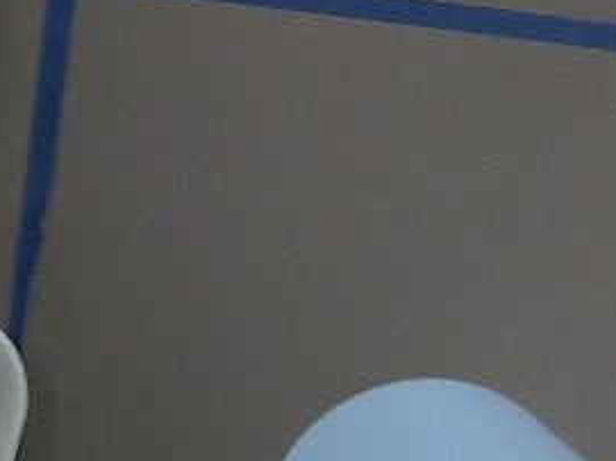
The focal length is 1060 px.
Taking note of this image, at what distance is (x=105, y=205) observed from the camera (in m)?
0.367

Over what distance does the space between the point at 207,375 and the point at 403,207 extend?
3.71 inches

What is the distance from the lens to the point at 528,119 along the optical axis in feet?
1.317

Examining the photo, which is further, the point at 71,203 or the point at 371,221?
the point at 371,221

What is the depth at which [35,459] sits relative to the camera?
37.1cm

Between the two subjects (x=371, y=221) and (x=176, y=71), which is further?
(x=371, y=221)

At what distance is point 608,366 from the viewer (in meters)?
0.421

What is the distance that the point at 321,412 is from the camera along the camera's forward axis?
395mm

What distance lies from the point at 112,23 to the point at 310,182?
9.1 centimetres

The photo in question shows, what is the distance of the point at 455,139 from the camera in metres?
0.396

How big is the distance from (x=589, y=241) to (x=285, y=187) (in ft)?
0.394

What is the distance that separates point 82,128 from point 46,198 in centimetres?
2.8

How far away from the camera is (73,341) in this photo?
0.370 metres

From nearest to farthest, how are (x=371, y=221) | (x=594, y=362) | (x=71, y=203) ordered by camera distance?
(x=71, y=203) < (x=371, y=221) < (x=594, y=362)

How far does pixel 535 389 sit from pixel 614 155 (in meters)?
0.094

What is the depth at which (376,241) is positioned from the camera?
393 millimetres

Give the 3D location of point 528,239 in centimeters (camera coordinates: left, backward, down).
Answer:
(-8.2, -40.7, 0.3)

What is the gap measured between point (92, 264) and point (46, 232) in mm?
20

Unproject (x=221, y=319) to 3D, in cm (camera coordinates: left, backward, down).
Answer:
(3.1, -38.2, 3.2)

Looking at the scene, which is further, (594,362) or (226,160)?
(594,362)

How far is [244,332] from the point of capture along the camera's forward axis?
385mm

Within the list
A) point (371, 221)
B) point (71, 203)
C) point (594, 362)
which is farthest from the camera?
point (594, 362)

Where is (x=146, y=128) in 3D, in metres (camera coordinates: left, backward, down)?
(0.057, -0.367, -0.036)
